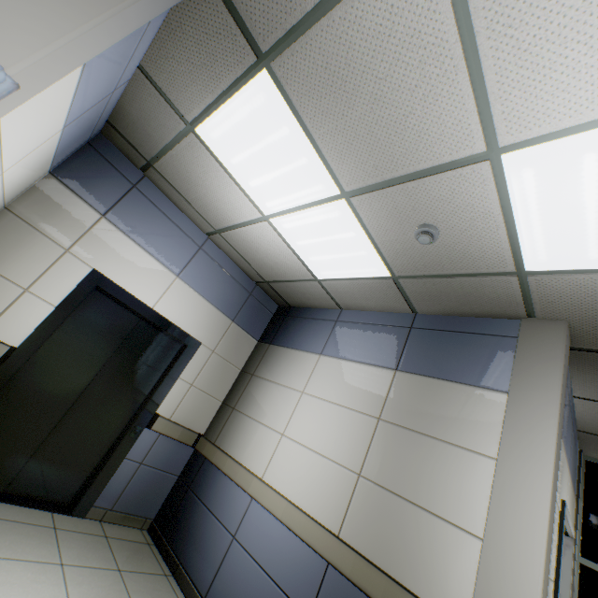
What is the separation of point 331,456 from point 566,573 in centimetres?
285

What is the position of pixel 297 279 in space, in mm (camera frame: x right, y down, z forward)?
(-18, -246, 3840)

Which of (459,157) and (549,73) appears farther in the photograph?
(459,157)

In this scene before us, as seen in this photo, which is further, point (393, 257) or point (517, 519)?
point (393, 257)

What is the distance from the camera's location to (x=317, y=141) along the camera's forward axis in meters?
2.05

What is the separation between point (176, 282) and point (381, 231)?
8.44ft

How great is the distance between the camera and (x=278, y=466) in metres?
3.05

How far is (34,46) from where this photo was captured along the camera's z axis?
1.05m

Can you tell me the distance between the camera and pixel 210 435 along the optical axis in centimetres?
392

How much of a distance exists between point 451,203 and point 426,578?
8.01 feet

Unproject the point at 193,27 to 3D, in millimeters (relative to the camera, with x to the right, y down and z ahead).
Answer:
(-632, -1631, 1797)

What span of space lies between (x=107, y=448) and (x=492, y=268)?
422 centimetres

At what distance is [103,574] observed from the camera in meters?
2.49

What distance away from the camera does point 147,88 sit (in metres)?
2.36

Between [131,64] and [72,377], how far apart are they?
9.57 feet

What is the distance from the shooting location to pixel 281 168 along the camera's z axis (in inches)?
94.6

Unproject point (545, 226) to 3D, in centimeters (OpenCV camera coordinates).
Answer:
(149, -44, 181)

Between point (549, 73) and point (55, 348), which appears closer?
point (549, 73)

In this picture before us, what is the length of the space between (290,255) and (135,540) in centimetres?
351

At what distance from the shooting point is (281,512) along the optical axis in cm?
269

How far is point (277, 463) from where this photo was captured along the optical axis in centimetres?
308

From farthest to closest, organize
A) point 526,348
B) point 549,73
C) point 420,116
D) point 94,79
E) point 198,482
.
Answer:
1. point 198,482
2. point 526,348
3. point 94,79
4. point 420,116
5. point 549,73

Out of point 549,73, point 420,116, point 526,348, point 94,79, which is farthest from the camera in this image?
point 526,348
